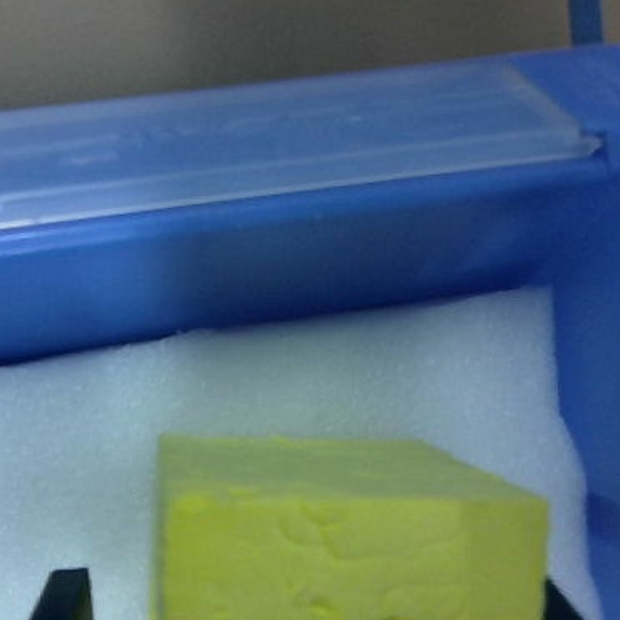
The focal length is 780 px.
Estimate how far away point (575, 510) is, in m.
0.186
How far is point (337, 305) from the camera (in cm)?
18.5
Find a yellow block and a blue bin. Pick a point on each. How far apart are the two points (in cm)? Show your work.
Yellow block: at (344, 578), depth ≈ 12.1 cm
Blue bin: at (143, 218), depth ≈ 14.3 cm
Gap across the image ≈ 6.8 cm
Depth gap = 14.3 - 12.1 = 2.2 cm
Straight-line distance = sqrt(gap across the image^2 + depth gap^2) = sqrt(6.8^2 + 2.2^2) = 7.1 cm
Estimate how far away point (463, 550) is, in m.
0.122
